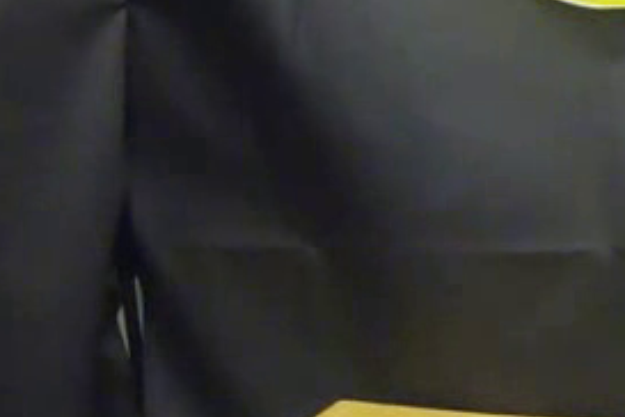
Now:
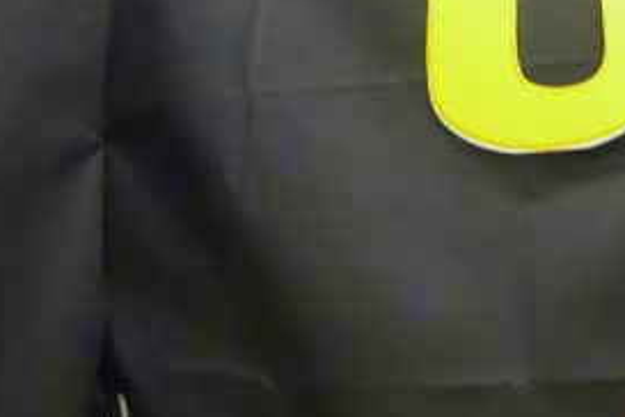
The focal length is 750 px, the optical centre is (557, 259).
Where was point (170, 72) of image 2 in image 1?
out of view
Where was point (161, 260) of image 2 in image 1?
[191, 126]
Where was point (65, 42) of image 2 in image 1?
out of view
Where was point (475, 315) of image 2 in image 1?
[549, 181]
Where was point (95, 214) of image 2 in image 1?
[116, 79]
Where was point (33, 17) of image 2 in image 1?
out of view
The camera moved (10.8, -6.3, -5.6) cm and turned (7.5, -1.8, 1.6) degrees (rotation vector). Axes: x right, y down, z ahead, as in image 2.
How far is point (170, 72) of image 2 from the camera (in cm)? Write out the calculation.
In image 1: out of view, so can't triangulate
Estimated depth: about 89.2 cm
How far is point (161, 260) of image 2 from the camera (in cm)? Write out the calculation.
In image 1: (191, 126)
Lens distortion: too large to triangulate
Estimated depth: about 89.1 cm
